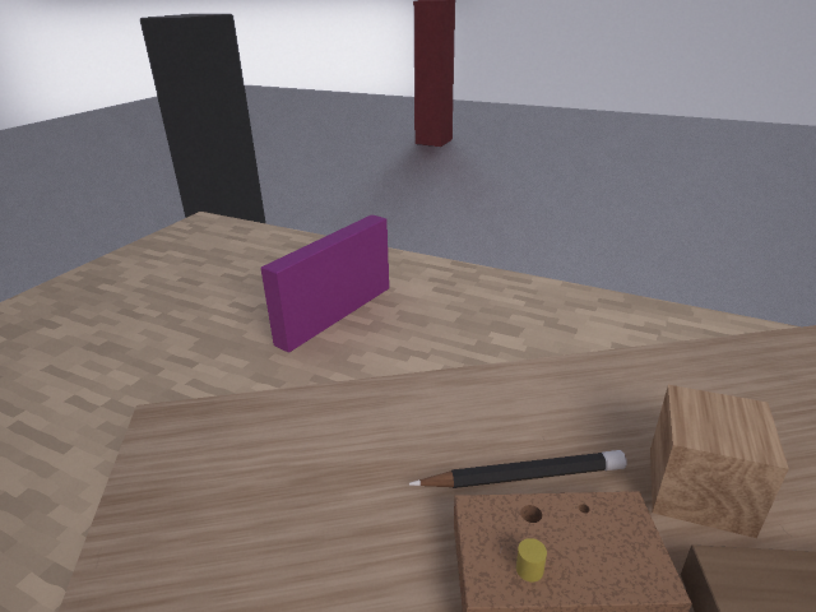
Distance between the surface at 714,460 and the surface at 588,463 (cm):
6.7 centimeters
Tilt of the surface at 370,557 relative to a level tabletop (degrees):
0 degrees
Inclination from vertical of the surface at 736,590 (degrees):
90 degrees
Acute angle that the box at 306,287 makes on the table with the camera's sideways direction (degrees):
54 degrees
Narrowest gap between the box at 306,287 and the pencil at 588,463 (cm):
16.6 centimeters
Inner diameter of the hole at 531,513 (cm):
1.1 centimeters
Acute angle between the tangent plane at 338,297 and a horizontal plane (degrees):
90 degrees
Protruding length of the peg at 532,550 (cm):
1.3 centimeters
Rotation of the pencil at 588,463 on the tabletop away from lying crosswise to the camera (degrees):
8 degrees
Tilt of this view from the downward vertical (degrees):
60 degrees
